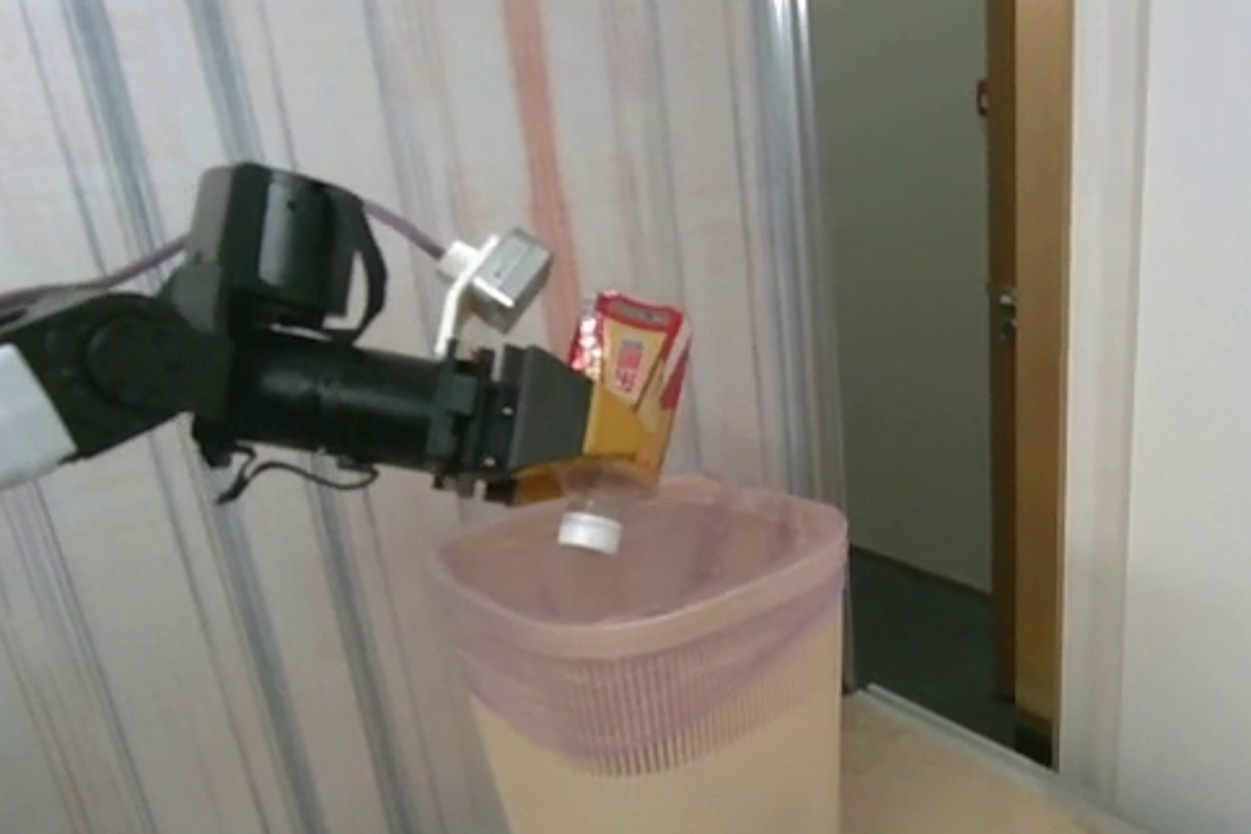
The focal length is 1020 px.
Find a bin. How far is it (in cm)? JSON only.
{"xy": [653, 685], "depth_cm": 58.0}
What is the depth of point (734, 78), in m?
0.900
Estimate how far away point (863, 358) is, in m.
3.108
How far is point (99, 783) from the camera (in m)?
0.745
